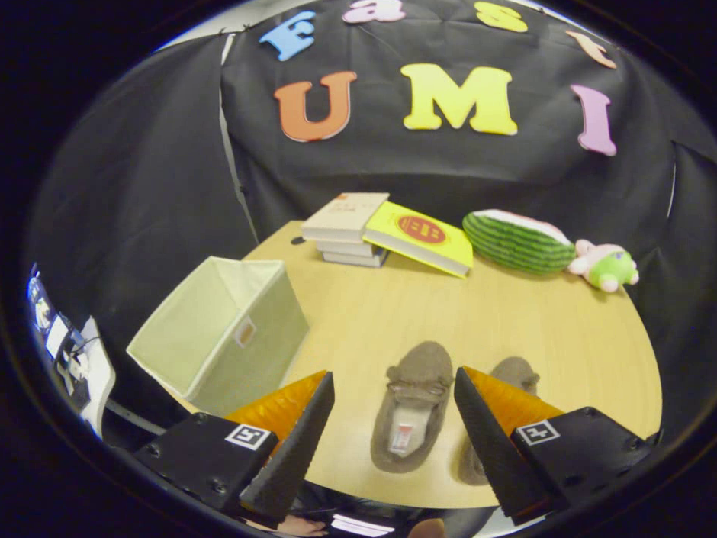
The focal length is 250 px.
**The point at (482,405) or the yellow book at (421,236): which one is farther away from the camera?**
The yellow book at (421,236).

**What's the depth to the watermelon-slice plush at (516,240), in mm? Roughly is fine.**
480 millimetres.

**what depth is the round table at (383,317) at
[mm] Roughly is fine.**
483 millimetres.

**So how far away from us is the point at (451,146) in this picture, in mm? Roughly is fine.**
612 millimetres.

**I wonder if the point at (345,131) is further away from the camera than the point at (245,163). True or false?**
False.

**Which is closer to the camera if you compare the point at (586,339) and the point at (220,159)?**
The point at (586,339).

